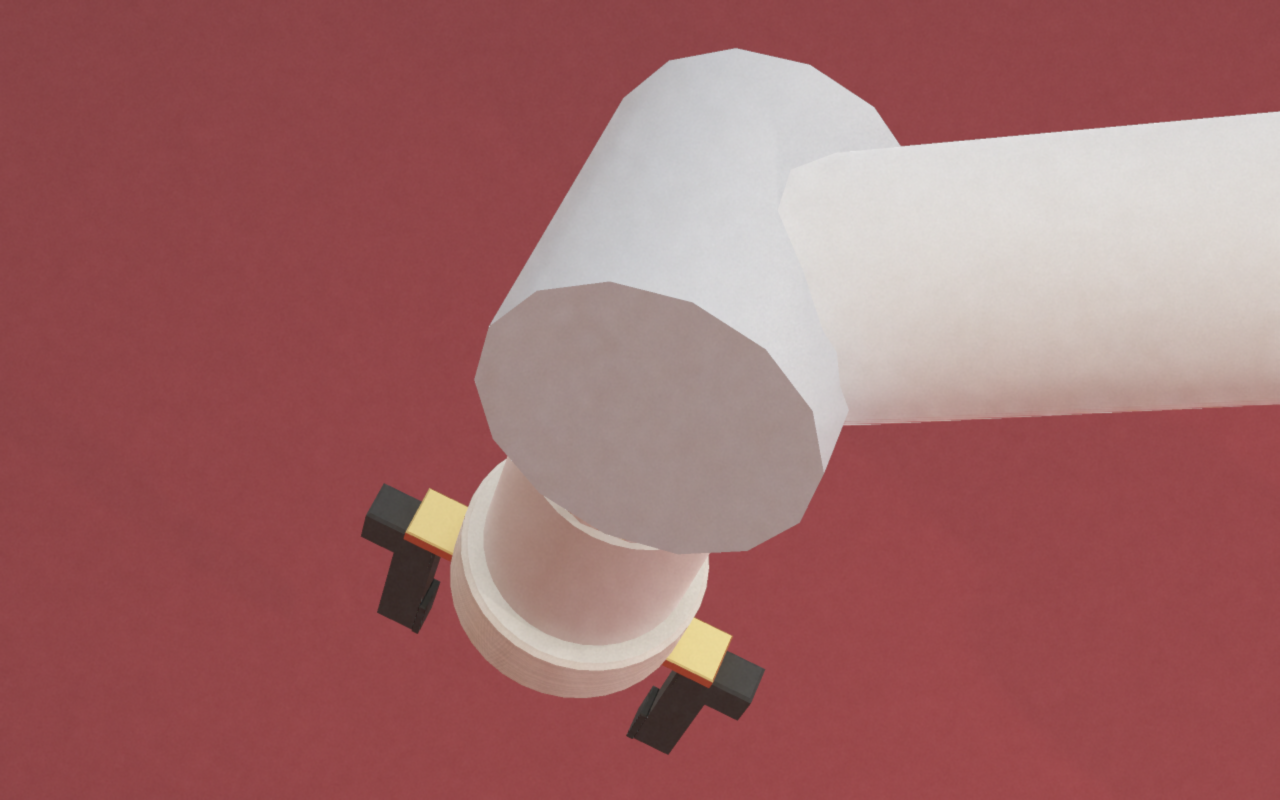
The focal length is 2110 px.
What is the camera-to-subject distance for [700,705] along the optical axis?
25.33 inches

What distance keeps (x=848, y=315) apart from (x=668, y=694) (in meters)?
0.24

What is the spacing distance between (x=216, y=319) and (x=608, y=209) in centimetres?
54.4

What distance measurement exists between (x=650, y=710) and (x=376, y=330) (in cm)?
33.7

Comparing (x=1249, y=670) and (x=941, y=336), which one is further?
(x=1249, y=670)

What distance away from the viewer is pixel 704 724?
31.59 inches

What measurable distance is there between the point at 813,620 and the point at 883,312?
418 mm

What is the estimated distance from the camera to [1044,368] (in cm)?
43.1

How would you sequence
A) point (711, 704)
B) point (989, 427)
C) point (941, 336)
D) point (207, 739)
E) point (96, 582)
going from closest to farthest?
point (941, 336), point (711, 704), point (207, 739), point (96, 582), point (989, 427)

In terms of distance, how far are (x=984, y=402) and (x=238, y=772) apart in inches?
16.86

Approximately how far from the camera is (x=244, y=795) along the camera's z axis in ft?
2.55

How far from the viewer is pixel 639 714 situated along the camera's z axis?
669 mm

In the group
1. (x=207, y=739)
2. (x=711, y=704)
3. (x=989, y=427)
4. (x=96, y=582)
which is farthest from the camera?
(x=989, y=427)

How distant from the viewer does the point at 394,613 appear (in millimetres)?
681

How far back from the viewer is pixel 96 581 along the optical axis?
848 mm

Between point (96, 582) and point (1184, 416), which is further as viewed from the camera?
point (1184, 416)

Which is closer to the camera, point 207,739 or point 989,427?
point 207,739

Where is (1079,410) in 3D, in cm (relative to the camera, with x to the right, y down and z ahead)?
(9.3, 0.2, 44.6)

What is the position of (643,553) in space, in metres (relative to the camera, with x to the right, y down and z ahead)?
(0.001, 0.038, 0.528)

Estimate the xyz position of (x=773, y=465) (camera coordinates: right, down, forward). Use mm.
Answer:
(28, 14, 444)

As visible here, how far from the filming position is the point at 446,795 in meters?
0.78

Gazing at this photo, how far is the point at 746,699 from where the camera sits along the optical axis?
2.054 feet

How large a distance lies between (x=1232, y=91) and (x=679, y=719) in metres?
0.58
